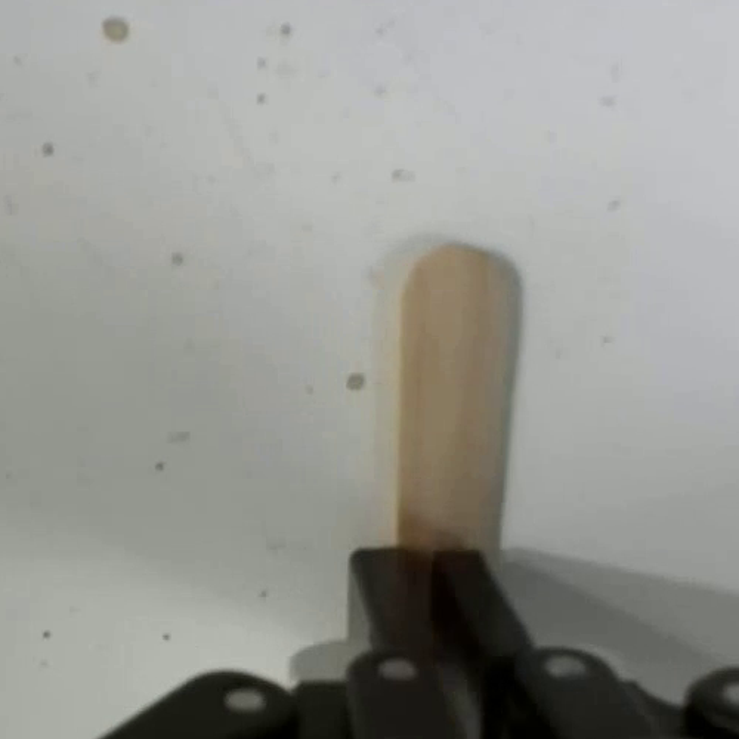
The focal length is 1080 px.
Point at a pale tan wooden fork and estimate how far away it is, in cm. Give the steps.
Pixel: (455, 389)
Endpoints: (440, 549), (465, 245)
Apparent span = √((465 − 440)² + (549 − 245)²) = 305 px
Physical span ≈ 4.6 cm
Distance from the camera = focal length × physical span ÷ apparent span = 1080 × 4.6 ÷ 305 = 16.3 cm
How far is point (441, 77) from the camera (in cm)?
14.1
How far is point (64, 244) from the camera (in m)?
0.146
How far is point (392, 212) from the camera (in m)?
0.148
